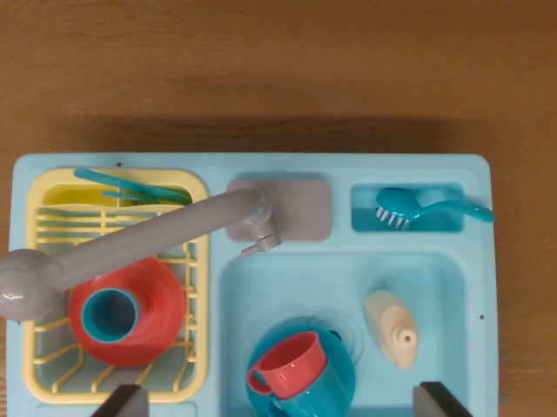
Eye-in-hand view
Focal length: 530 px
estimated width of the red cup near [289, 366]: 5.6 centimeters
real distance the teal bowl near [346, 363] to the teal brush near [426, 208]: 15.3 centimeters
the light blue sink basin near [435, 278] to the cream detergent bottle near [392, 327] straight line: 11.2 centimeters
farther item, the grey faucet vs the teal brush: The teal brush
the red cup near [289, 366] depth estimate: 42.5 centimeters
